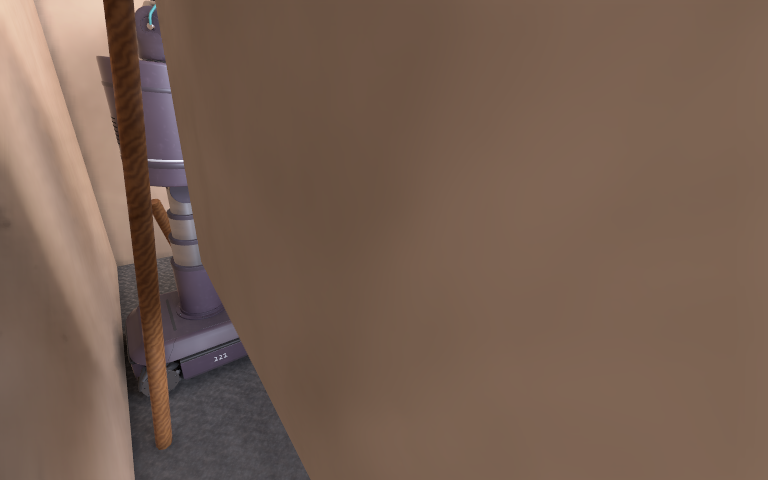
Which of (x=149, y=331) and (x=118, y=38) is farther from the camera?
(x=149, y=331)

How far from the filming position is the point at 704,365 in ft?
0.257

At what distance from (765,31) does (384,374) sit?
0.673 ft

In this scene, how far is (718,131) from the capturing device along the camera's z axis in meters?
0.069

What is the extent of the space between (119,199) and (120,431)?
134.0 centimetres

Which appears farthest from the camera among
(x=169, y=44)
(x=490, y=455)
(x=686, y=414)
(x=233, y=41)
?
(x=169, y=44)

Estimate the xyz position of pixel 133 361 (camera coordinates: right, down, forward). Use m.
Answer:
(-0.886, 0.430, 1.094)

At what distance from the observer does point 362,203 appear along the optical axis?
0.182m

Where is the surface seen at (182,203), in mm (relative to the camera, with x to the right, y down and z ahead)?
(-697, -126, 1070)

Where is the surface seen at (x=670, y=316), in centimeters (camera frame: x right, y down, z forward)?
(7.6, 2.0, 8.2)

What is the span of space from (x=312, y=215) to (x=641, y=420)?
0.688ft

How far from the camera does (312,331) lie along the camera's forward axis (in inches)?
11.33

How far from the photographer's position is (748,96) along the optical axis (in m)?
0.064

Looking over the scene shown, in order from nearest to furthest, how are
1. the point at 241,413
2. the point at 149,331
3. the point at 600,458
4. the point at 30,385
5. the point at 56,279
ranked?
the point at 600,458 < the point at 30,385 < the point at 56,279 < the point at 149,331 < the point at 241,413

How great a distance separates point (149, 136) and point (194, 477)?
100.8cm

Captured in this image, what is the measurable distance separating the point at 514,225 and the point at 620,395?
6.1 centimetres

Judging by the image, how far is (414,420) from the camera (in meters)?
0.185

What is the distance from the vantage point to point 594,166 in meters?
0.088

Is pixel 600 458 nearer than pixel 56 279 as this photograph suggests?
Yes

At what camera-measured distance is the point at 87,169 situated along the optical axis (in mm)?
1582

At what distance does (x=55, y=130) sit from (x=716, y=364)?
1590mm

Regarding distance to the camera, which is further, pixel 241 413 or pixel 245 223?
pixel 241 413

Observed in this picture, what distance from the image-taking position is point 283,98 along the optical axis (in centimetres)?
23.7
